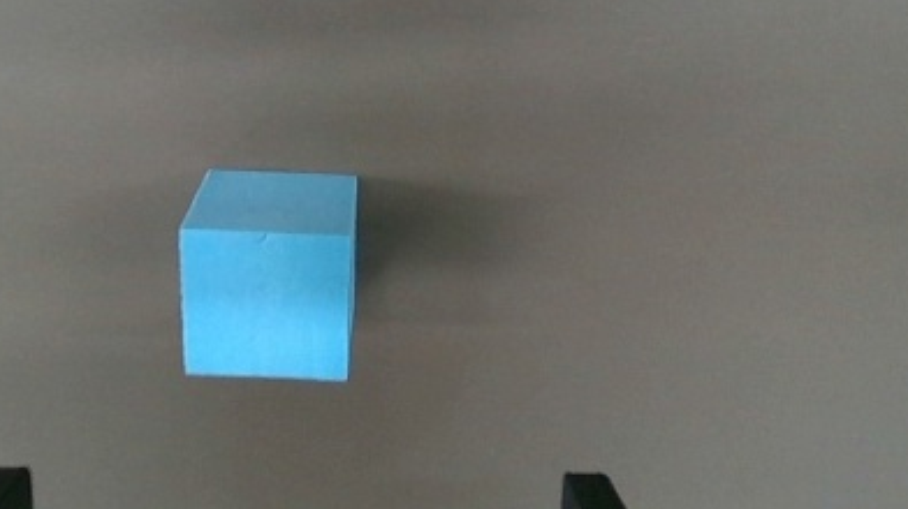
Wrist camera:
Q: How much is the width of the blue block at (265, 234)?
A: About 5.9 cm.
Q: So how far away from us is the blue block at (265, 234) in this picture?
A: About 30.8 cm.
